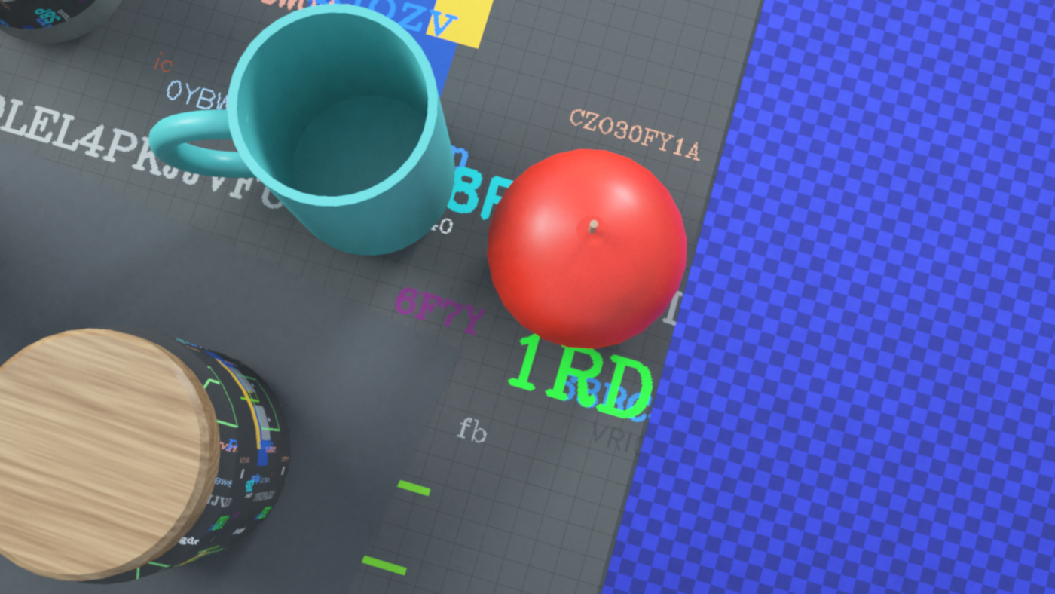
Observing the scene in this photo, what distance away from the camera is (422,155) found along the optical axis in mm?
339

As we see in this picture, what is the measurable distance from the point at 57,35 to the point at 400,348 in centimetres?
18.8

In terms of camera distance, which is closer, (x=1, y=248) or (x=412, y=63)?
(x=412, y=63)

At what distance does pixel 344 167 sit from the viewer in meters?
0.421

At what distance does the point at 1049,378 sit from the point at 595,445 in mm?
1120

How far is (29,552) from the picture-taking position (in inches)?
11.96

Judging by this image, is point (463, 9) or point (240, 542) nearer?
point (240, 542)

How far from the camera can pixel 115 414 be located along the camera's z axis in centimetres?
31.0

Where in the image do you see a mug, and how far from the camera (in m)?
(330, 129), 0.424 m

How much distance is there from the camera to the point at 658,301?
14.49 inches

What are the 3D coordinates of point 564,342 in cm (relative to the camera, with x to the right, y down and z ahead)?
(1.3, 1.6, 37.7)

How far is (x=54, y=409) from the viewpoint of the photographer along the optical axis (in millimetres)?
310

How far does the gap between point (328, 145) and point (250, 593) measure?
0.577ft

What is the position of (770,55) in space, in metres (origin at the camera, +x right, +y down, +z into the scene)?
(0.320, -0.318, 1.395)

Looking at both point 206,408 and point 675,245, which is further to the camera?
point 675,245

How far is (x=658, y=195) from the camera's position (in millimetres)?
367

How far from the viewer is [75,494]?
1.005 feet

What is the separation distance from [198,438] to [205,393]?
0.018 meters
